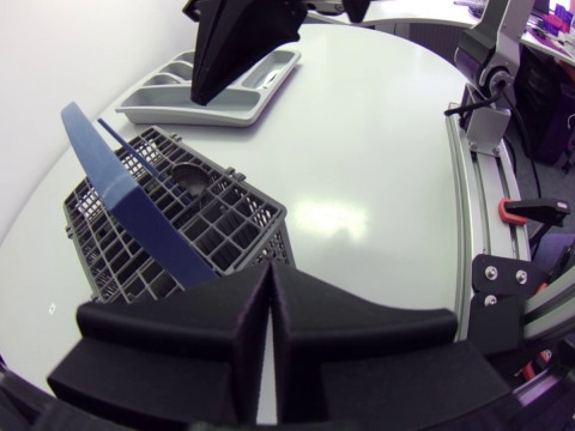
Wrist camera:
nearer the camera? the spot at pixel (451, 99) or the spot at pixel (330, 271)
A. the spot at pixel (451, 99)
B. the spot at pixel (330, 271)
B.

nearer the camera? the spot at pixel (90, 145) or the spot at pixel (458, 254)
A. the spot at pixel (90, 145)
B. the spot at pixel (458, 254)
A.

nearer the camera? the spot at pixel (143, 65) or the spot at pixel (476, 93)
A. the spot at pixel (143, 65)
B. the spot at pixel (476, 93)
B.

